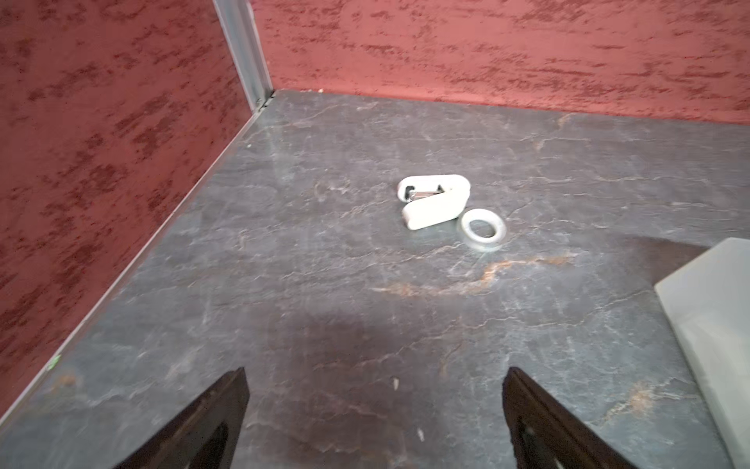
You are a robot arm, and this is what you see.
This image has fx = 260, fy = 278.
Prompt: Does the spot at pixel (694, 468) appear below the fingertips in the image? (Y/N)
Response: Y.

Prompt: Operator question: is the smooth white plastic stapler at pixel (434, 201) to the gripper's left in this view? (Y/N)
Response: N

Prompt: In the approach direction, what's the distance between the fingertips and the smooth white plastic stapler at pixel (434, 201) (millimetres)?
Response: Approximately 166 mm.

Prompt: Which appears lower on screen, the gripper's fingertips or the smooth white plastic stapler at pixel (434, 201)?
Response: The gripper's fingertips.

